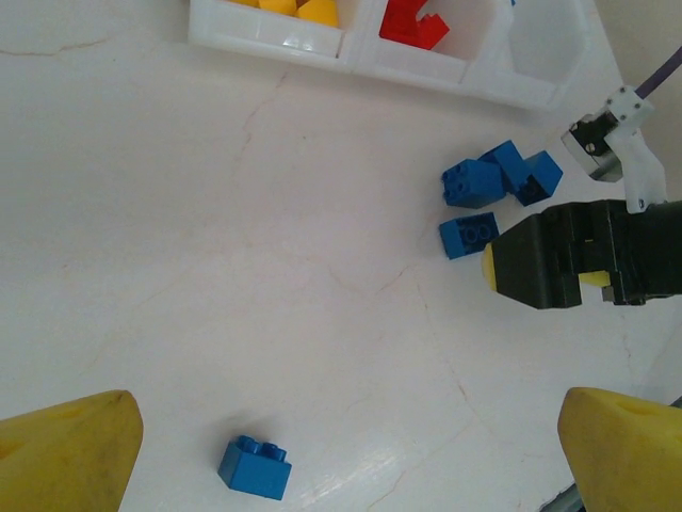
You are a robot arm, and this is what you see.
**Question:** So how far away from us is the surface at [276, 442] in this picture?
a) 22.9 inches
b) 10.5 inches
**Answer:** b) 10.5 inches

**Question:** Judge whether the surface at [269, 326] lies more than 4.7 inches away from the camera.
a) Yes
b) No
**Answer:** a) Yes

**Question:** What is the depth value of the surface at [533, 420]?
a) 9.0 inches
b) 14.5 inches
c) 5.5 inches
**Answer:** b) 14.5 inches

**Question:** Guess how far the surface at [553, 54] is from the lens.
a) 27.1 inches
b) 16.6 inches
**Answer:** b) 16.6 inches

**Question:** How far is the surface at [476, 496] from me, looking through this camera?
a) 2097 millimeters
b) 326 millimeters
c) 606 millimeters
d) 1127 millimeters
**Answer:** b) 326 millimeters

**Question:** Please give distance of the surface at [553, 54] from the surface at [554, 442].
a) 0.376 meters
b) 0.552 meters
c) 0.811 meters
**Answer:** a) 0.376 meters

